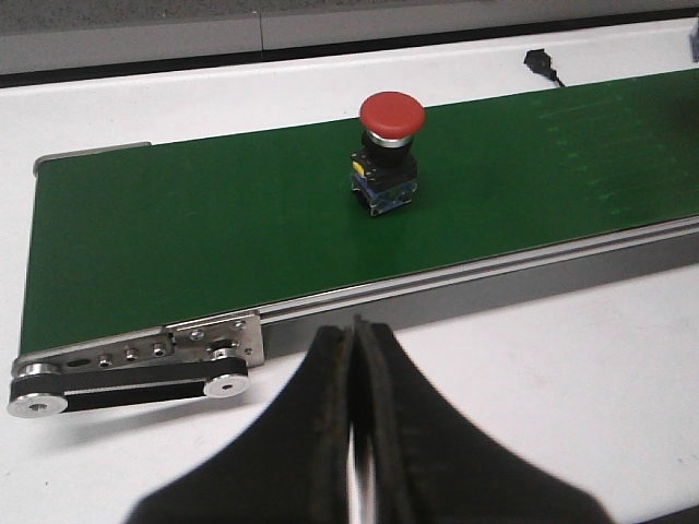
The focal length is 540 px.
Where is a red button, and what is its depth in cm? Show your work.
Location: (389, 114)
Opposite edges: (360, 115), (424, 115)
Size in the image = 424 − 360 = 64 px
Real size ≈ 3.6 cm
Distance = focal length × real size ÷ size in the image = 540 × 3.6 ÷ 64 = 30.4 cm
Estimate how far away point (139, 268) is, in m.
0.33
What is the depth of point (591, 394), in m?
0.38
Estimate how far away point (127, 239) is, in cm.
34.2
